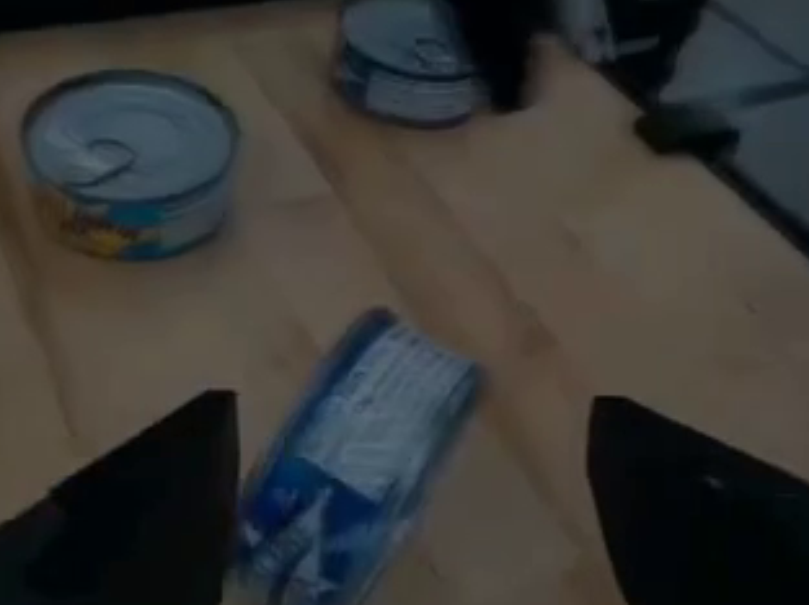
**Question:** Distance of the tipped can at x=347, y=461 from the lens? [metres]
**Answer:** 0.193 m.

**Question:** What's the overall length of the tipped can at x=347, y=461? [metres]
**Answer:** 0.075 m.

**Question:** how wide the tipped can at x=347, y=461 is? [metres]
**Answer:** 0.037 m.

